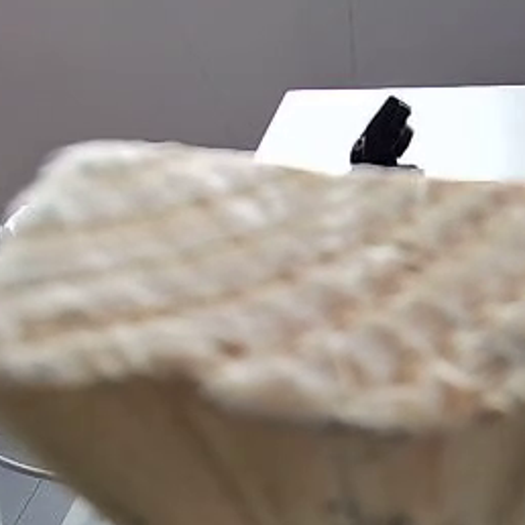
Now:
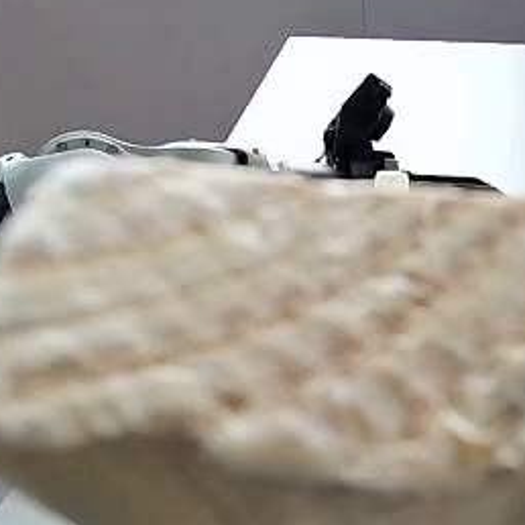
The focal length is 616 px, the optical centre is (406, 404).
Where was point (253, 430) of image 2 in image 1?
moved
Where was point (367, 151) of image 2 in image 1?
hidden
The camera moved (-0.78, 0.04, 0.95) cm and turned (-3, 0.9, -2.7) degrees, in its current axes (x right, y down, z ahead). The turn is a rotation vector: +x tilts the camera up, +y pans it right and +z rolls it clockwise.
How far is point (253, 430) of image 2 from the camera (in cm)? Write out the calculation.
In image 1: it moved, so can't triangulate
Estimated depth: about 4.2 cm
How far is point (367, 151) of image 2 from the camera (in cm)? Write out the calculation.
In image 1: hidden, so can't triangulate
Estimated depth: about 35.3 cm
